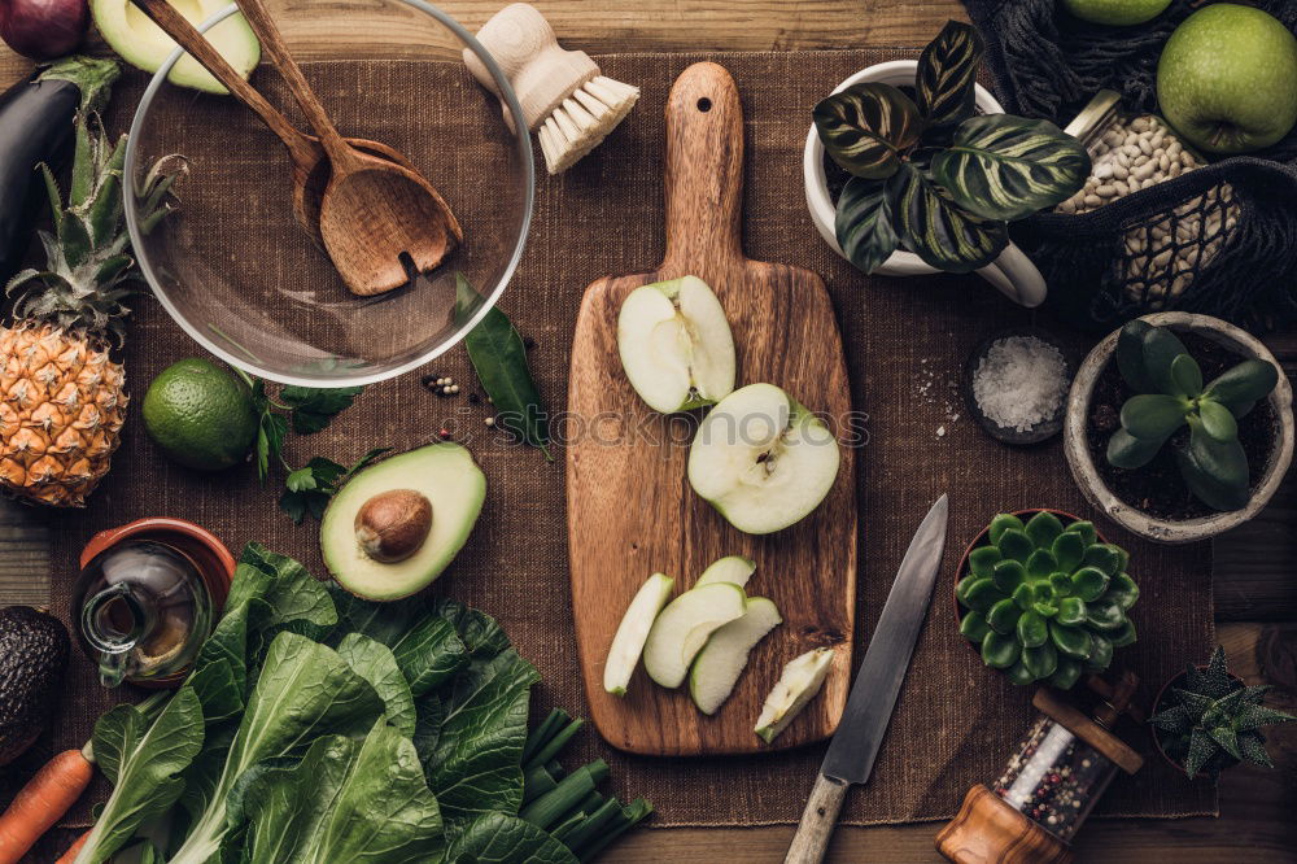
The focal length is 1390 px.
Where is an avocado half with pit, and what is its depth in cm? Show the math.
Position in the image: (402, 520)
Endpoints: (335, 579), (472, 461)
Size in the image = sqrt((472 - 335)**2 + (579 - 461)**2) = 181 px
Real size ~ 9.2 cm
Distance = focal length * real size / size in the image = 1390 * 9.2 / 181 = 70.7 cm
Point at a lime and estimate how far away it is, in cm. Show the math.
Position in the image: (200, 415)
Endpoints: (154, 378), (247, 454)
Size in the image = sqrt((247 - 154)**2 + (454 - 378)**2) = 120 px
Real size ~ 6.0 cm
Distance = focal length * real size / size in the image = 1390 * 6.0 / 120 = 69.5 cm
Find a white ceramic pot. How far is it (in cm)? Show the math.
Position in the image: (900, 260)
Endpoints: (833, 91), (1030, 306)
Size in the image = sqrt((1030 - 833)**2 + (306 - 91)**2) = 292 px
Real size ~ 14.3 cm
Distance = focal length * real size / size in the image = 1390 * 14.3 / 292 = 68.1 cm
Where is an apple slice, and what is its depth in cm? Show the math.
Position in the image: (763, 459)
Endpoints: (698, 427), (828, 493)
Size in the image = sqrt((828 - 698)**2 + (493 - 427)**2) = 146 px
Real size ~ 7.4 cm
Distance = focal length * real size / size in the image = 1390 * 7.4 / 146 = 70.5 cm
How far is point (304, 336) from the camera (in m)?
0.673
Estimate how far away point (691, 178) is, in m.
0.720
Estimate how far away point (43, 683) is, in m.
0.702
